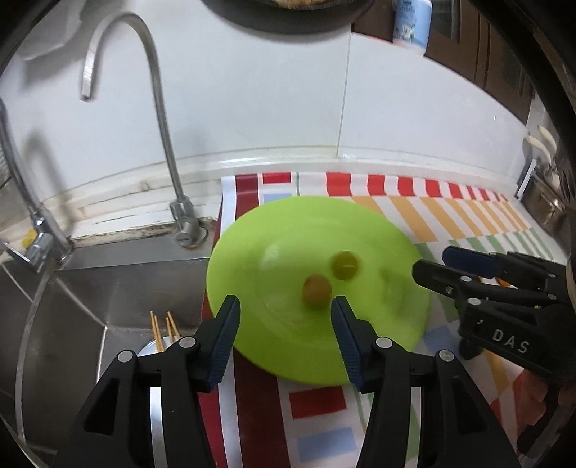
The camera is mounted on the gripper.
After rotating the frame by 180°, which direction from the curved chrome tap at x=190, y=234, left or right, would you look to find the small round orange-brown fruit at x=316, y=291? Answer in JSON.

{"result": "left"}

Which way should the curved chrome tap at x=190, y=234 slide to get closer to the centre of the photo, left or right? Answer in JSON.

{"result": "right"}

